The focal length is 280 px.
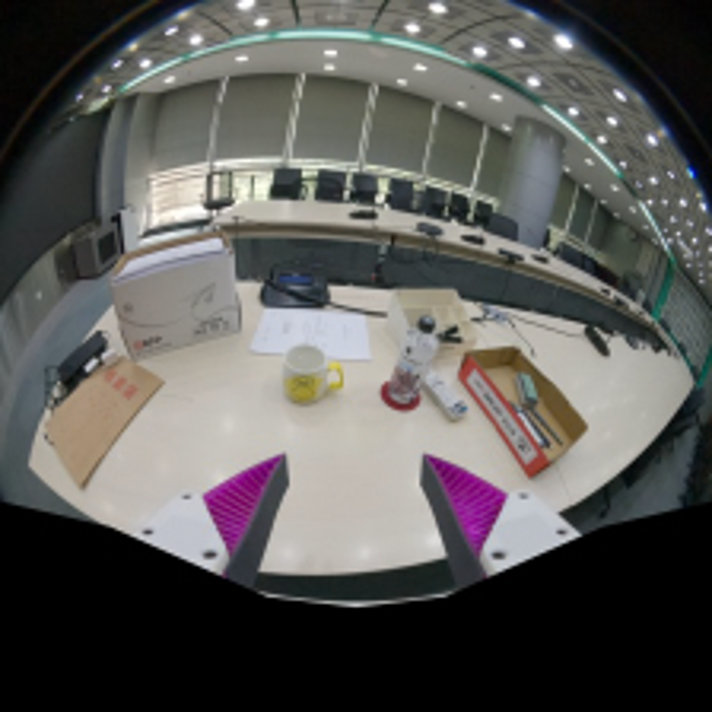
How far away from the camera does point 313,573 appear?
0.294 metres

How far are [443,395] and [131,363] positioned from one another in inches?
29.58

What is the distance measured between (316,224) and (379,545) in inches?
71.74

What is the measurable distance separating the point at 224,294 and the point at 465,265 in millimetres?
2250

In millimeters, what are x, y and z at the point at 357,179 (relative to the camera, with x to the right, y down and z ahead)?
(-3, -3116, 4247)

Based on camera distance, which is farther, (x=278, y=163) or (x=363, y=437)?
(x=278, y=163)

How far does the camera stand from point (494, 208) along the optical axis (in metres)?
5.540

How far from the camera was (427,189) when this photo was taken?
4510mm

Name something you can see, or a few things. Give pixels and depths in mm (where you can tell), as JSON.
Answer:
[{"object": "pale table", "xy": [224, 446], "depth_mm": 429}, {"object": "white box", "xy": [179, 297], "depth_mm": 515}, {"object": "open cardboard tray", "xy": [522, 405], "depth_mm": 613}, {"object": "small yellow-green cup", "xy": [309, 379], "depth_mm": 494}, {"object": "clear bottle", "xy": [417, 354]}]

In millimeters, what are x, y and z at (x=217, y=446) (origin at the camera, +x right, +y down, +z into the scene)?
(-246, 162, 425)

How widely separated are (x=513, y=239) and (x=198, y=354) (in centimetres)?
388.0

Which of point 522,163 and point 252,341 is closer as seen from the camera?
point 252,341

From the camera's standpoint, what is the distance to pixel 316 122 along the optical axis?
3566 mm

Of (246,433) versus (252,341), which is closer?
(246,433)

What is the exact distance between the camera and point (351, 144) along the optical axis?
4.046m

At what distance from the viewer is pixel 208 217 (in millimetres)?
3935

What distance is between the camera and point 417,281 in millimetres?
2380

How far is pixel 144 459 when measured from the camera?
0.359 m
